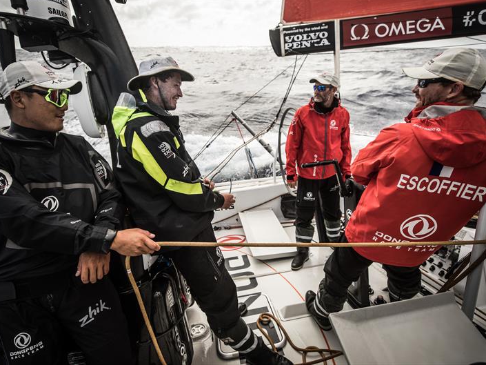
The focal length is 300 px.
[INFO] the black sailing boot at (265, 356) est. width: 11.7 cm
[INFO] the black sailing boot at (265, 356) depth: 131.5 cm
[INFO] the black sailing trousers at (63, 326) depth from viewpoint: 99.6 cm
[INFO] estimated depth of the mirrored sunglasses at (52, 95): 99.4 cm
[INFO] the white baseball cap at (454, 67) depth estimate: 102.1 cm
